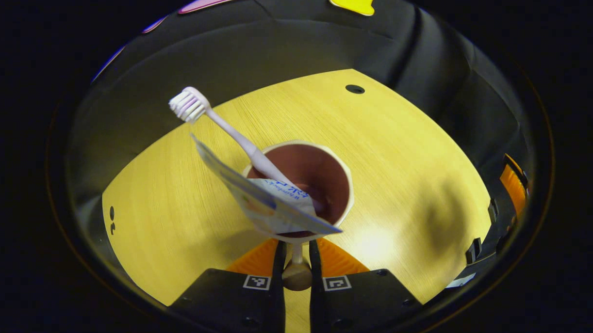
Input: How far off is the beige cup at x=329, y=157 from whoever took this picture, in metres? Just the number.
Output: 0.108
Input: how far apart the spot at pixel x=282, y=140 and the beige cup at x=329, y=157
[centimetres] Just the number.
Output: 16.3
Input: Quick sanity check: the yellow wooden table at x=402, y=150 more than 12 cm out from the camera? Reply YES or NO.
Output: YES
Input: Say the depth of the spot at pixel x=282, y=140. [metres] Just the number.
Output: 0.258
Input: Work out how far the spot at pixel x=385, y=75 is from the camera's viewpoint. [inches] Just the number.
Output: 18.2
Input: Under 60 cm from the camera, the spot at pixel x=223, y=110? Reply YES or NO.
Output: YES
